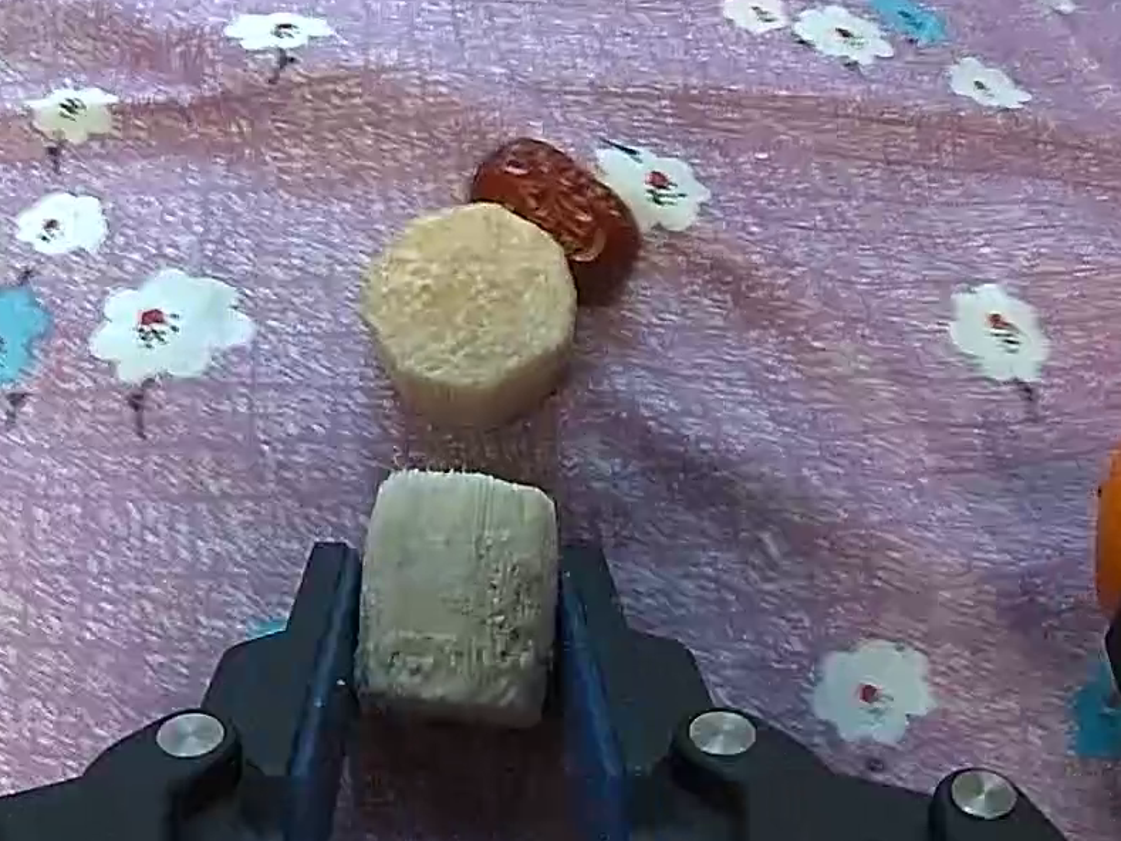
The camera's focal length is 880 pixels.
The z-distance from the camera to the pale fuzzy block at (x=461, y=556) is 11 cm.
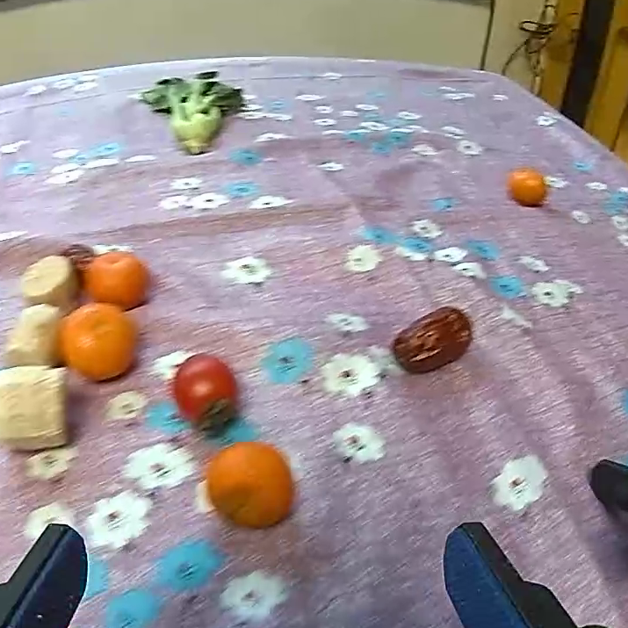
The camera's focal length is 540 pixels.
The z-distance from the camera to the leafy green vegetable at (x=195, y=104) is 44 cm.
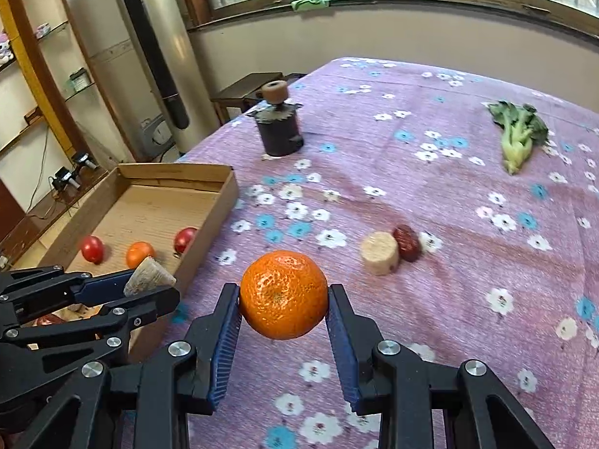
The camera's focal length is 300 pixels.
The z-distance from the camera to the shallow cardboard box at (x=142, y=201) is 38 cm.
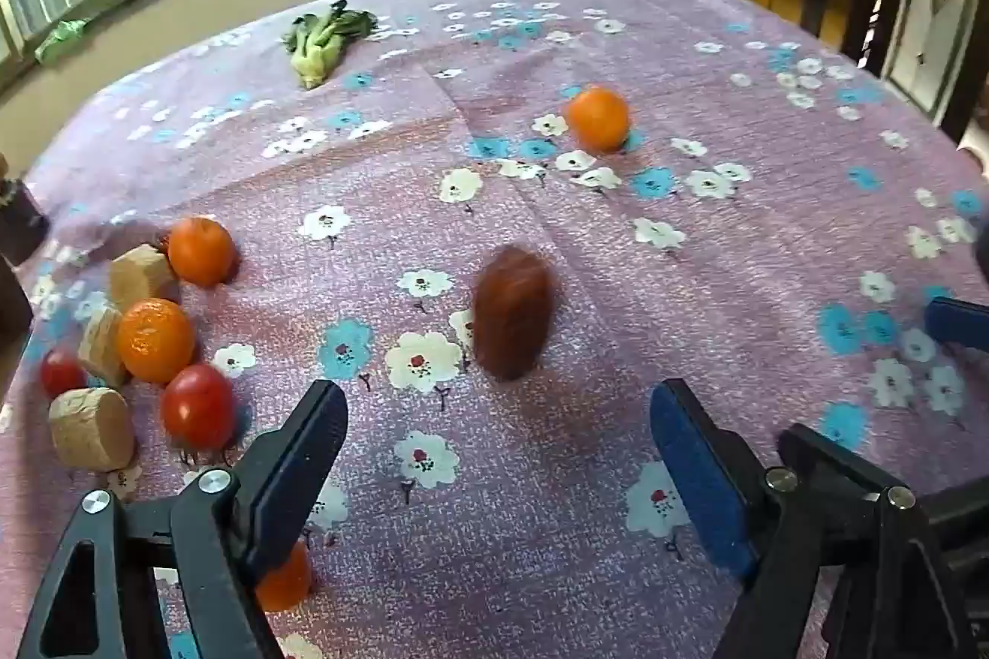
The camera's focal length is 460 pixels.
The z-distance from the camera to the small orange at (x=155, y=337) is 15 cm.
